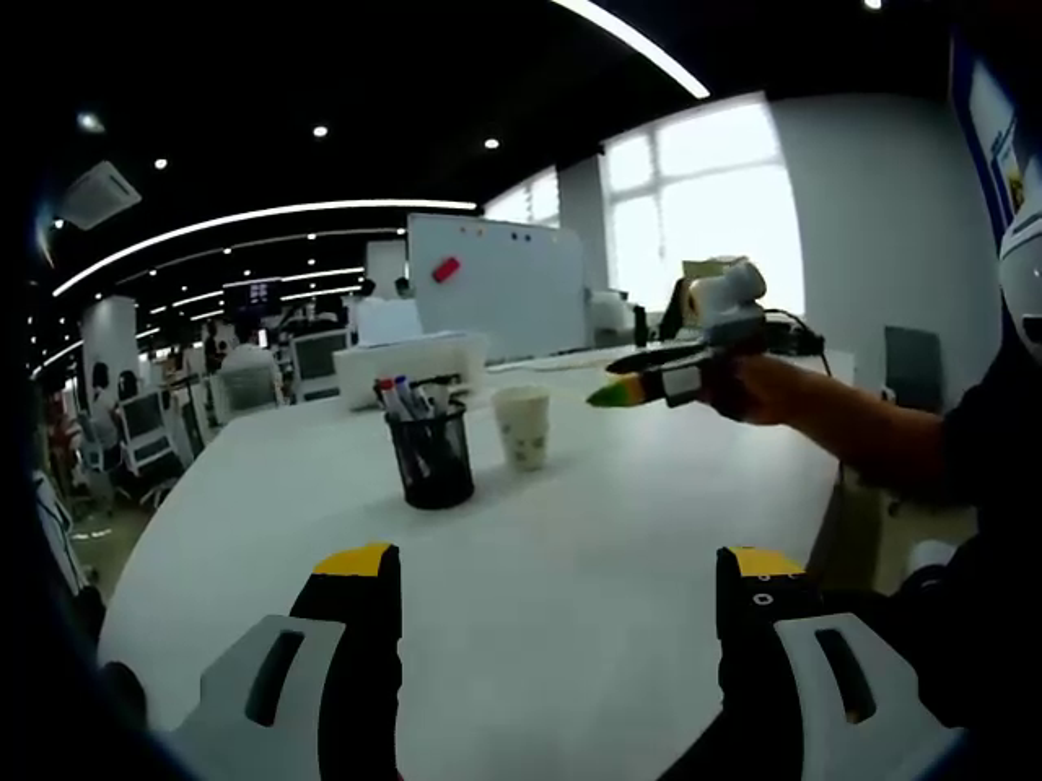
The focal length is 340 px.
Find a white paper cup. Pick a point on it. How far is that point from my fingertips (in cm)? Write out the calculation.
Where the fingertips would meet: pixel (544, 524), depth ≈ 12.4 cm
White paper cup: pixel (523, 407), depth ≈ 38.8 cm
Ahead = object depth − fingertip depth = 38.8 − 12.4 = 26.4 cm
Right of the fingertips ≈ -2.8 cm
Down from the fingertips ≈ -3.3 cm
Straight-line distance = √(ahead² + right² + down²) = √(26.4² + (-2.8)² + (-3.3)²) = 26.8 cm
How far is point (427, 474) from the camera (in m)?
0.322
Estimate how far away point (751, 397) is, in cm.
28.5
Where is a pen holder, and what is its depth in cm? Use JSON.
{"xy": [432, 454], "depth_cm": 32.0}
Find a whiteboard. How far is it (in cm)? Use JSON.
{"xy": [515, 292], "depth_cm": 140.9}
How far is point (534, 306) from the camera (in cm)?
148.3
